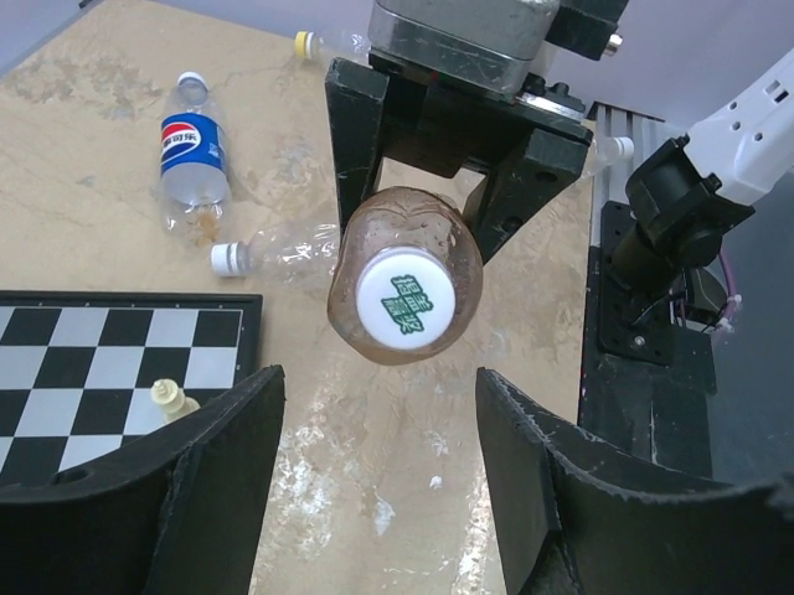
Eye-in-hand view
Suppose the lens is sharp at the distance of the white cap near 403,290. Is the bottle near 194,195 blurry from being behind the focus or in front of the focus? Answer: behind the focus
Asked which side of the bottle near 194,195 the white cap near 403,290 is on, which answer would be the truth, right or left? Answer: right
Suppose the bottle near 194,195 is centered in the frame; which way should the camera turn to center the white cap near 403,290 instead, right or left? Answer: right
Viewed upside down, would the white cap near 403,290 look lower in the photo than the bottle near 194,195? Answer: no
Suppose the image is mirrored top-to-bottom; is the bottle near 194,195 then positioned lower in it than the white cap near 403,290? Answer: yes
